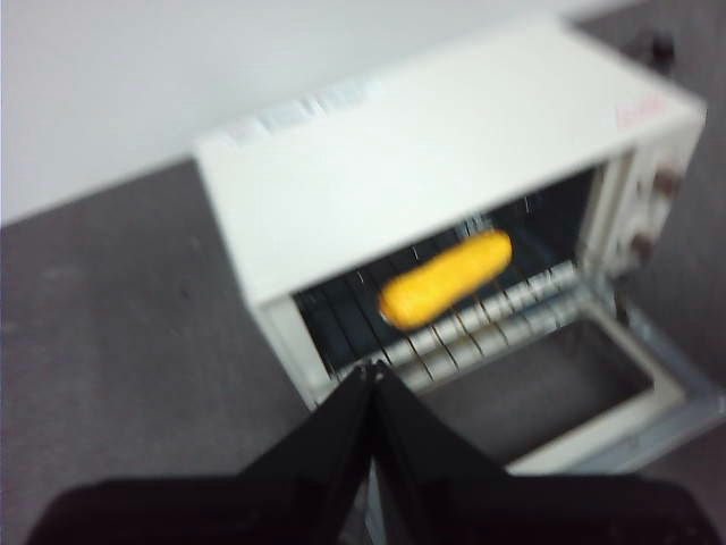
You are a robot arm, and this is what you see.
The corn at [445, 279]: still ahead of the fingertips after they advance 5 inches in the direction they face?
yes
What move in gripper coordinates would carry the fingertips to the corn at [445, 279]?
right by 2.3 inches, down by 3.2 inches, forward by 11.2 inches
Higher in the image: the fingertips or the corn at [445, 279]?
the corn at [445, 279]
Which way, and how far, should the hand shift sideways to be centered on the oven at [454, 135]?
right by 2.4 inches
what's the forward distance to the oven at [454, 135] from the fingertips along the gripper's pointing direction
11.7 inches
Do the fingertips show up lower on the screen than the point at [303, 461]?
no
